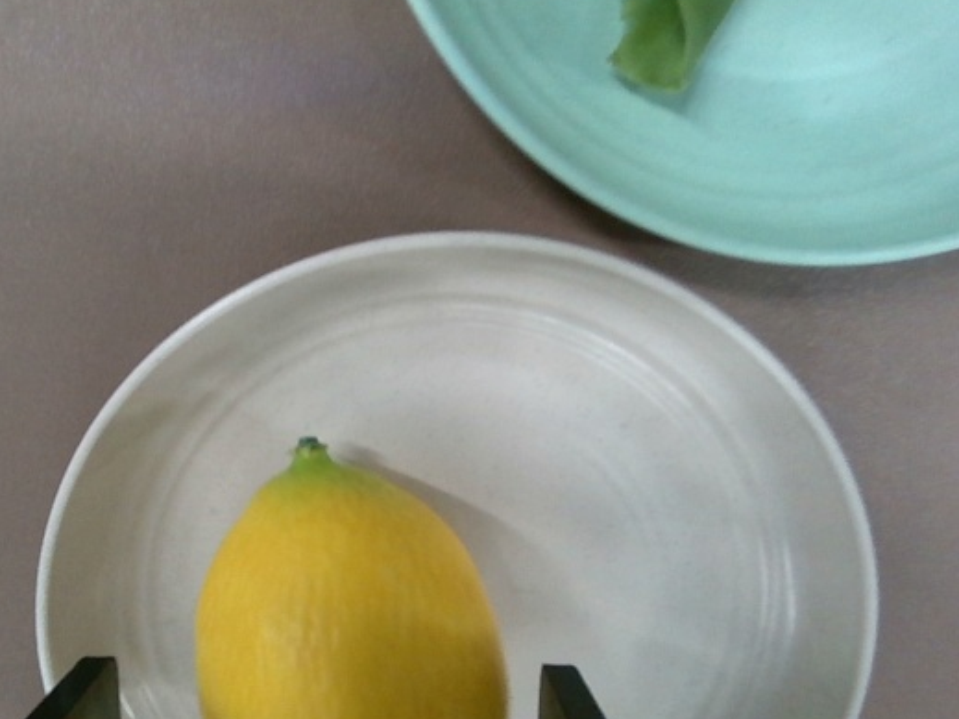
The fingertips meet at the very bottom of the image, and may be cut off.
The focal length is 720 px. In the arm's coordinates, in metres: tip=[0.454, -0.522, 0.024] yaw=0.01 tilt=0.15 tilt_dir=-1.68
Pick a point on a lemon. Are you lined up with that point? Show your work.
Lemon: at (353, 660)
Spot straight below the gripper: (330, 698)
Offset right in the picture ~ 0.007 m
Offset up in the picture ~ 0.024 m
Picture right, in the arm's axes = (cos(yaw), sin(yaw)) = (cos(0.01), sin(0.01)) = (1.000, 0.010)
Picture up, in the arm's axes = (-sin(yaw), cos(yaw)) = (-0.010, 1.000)
Move = offset right * picture right + offset up * picture up = 0.007 * (1.000, 0.010) + 0.024 * (-0.010, 1.000) = (0.007, 0.024) m
Target = tip + move = (0.454, -0.522) + (0.007, 0.024) = (0.461, -0.498) m
Distance to move = sqrt(0.007**2 + 0.024**2) = 0.025 m
Lined up (within 0.02 m)? 0.025 >= 0.02, so no
